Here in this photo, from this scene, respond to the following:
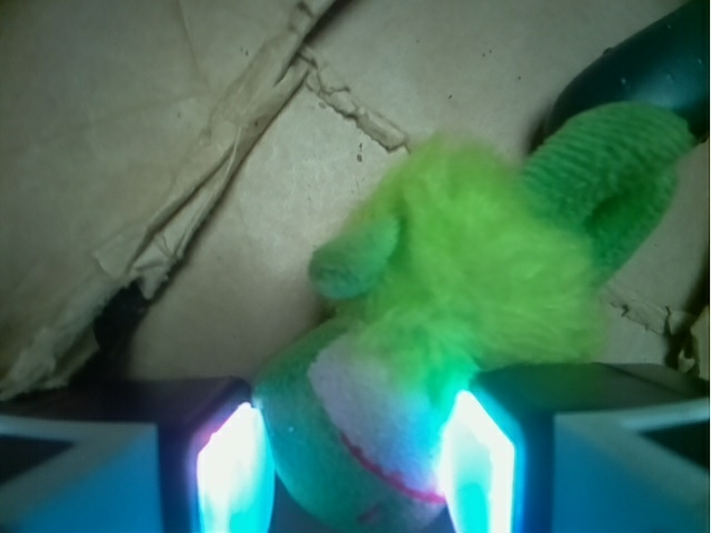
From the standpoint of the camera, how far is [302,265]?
0.232 feet

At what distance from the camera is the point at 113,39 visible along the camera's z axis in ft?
0.222

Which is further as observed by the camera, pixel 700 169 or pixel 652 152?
pixel 700 169

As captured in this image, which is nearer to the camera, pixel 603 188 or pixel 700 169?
pixel 603 188

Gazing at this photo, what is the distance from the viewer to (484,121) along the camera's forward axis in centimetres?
7.4

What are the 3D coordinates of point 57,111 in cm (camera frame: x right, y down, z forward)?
(-5.5, -3.1, 6.7)

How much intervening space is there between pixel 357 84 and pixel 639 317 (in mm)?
78

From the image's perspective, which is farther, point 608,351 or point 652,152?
point 608,351

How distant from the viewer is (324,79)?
7.1cm

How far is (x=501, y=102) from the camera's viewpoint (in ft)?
0.244

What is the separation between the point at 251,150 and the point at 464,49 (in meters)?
0.049

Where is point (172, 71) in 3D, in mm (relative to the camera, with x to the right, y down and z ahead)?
(-32, -39, 68)

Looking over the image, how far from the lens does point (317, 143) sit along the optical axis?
0.071 m

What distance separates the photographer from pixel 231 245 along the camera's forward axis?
0.228 feet

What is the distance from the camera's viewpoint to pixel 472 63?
74 mm

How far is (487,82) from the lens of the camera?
7.4 centimetres

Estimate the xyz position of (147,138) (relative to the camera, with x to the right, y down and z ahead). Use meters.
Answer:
(-0.036, -0.025, 0.067)

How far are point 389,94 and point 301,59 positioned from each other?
0.061ft

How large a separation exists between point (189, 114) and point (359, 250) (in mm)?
41

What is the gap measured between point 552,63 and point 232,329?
87mm

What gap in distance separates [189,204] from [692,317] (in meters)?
0.109
